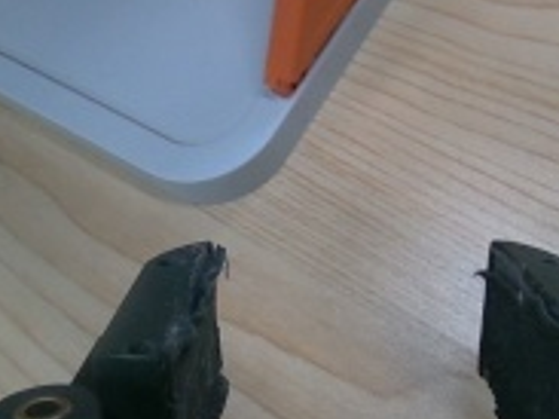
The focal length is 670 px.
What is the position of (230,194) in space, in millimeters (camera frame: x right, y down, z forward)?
(-11, -3, 158)

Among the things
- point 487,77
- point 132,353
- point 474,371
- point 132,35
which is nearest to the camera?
point 132,353

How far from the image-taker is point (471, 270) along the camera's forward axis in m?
0.14

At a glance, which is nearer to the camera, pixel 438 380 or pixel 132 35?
pixel 438 380

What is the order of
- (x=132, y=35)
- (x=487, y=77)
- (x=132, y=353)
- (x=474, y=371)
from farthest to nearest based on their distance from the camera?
(x=132, y=35) → (x=487, y=77) → (x=474, y=371) → (x=132, y=353)

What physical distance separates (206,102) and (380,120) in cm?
4.2

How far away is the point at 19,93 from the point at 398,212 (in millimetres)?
102

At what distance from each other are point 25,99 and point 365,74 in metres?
0.09

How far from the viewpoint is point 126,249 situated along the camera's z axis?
162 mm

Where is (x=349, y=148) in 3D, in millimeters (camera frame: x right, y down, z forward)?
(17, -14, 157)

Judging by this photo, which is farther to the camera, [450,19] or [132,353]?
[450,19]

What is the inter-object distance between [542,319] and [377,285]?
6.5 cm

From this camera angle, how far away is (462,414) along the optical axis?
128mm

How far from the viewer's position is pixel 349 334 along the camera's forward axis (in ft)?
0.46

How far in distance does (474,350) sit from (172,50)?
0.336ft

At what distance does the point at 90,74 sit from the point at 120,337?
115mm

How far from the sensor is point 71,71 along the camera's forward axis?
176mm

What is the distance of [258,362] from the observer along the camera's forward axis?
5.62 inches

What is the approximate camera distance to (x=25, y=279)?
16.6cm

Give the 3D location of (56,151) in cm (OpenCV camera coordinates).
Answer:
(-5.9, -1.5, 18.0)

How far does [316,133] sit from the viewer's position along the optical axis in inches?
6.37

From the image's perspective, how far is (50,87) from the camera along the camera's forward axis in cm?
17.5

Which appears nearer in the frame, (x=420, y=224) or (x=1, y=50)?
(x=420, y=224)
